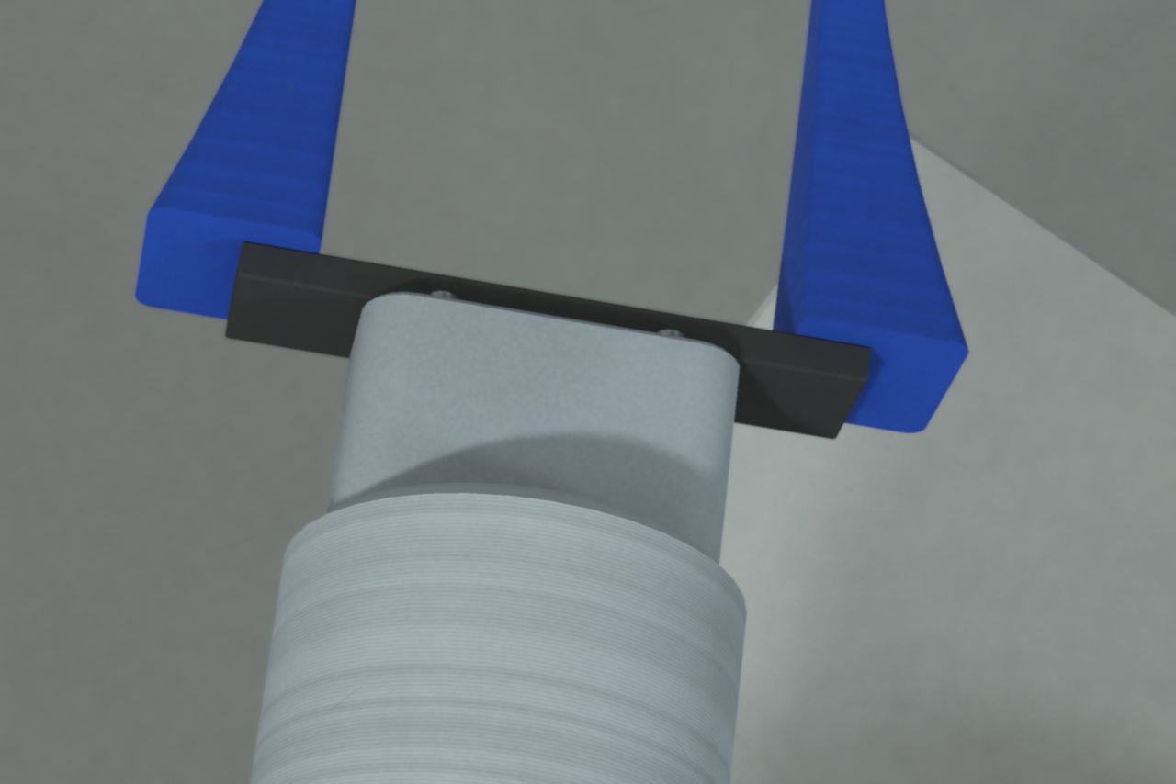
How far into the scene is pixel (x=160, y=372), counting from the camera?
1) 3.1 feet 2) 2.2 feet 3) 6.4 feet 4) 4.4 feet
3
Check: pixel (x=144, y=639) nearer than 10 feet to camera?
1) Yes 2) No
1
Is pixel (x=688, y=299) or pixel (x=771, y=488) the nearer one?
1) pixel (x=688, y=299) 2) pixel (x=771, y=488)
2
